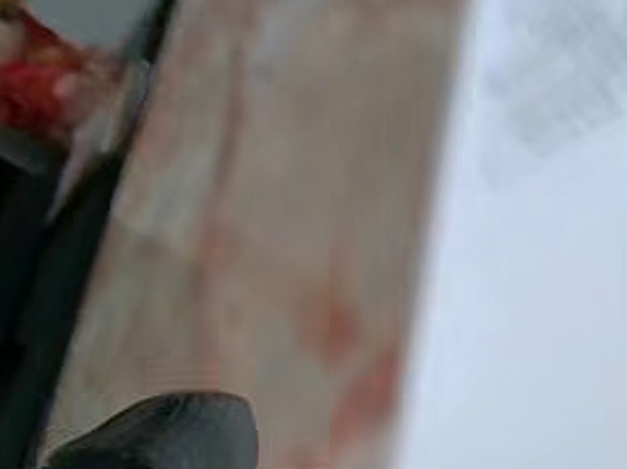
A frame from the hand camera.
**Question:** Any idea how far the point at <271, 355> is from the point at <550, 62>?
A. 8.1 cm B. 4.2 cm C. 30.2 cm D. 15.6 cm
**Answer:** D

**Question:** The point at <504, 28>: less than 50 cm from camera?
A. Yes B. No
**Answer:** A

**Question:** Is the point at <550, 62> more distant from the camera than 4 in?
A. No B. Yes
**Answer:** B

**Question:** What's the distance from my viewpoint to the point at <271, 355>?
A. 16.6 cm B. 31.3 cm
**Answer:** B

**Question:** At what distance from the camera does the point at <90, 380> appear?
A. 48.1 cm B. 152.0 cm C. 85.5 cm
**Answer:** A

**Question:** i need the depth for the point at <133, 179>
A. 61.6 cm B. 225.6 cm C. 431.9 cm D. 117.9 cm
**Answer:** A

